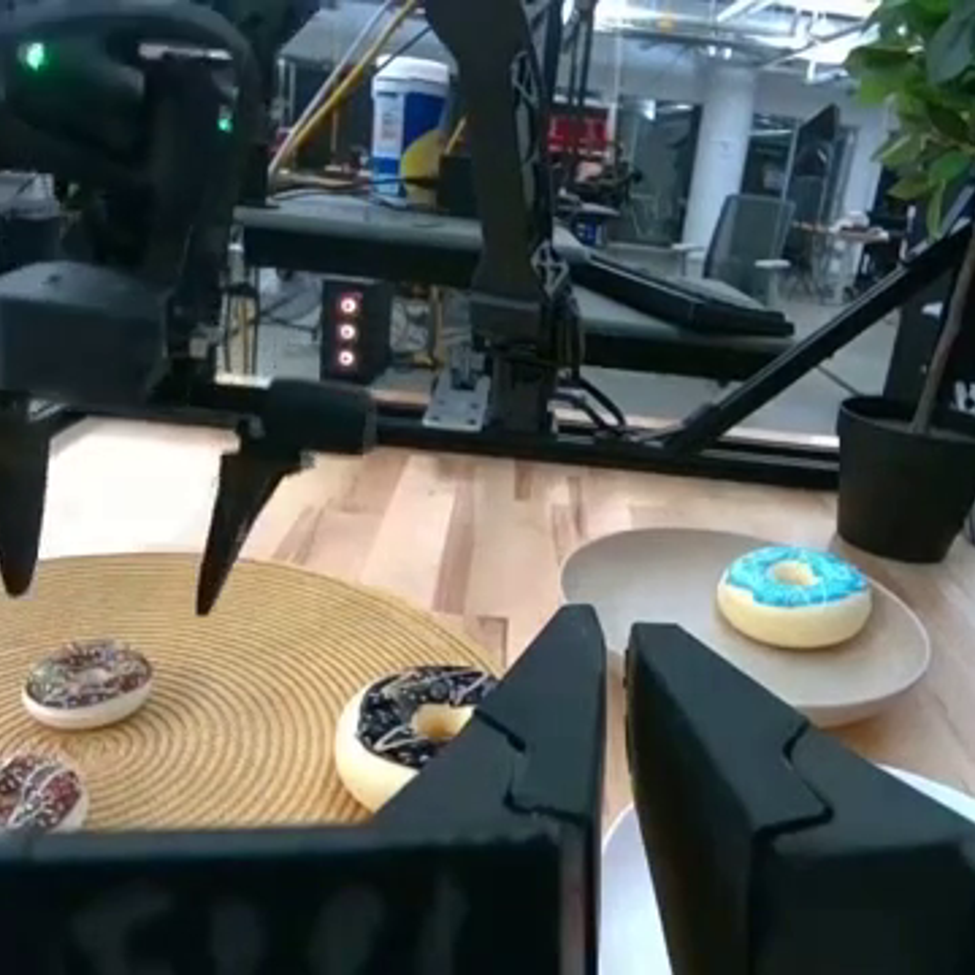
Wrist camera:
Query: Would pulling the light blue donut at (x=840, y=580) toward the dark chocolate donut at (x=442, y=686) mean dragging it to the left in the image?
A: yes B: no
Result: A
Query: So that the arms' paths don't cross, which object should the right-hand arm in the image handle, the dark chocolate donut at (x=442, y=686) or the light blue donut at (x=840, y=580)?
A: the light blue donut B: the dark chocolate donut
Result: A
